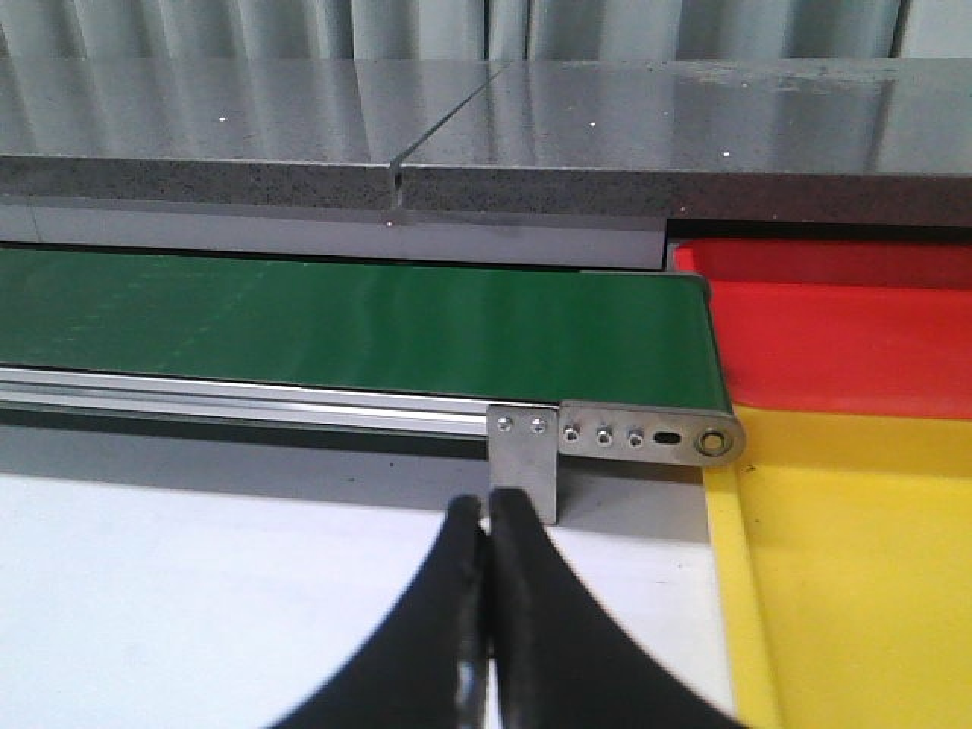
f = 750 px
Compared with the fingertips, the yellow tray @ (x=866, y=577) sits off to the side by 16.4 centimetres to the right.
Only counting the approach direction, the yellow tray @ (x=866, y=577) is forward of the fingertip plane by 17.7 centimetres.
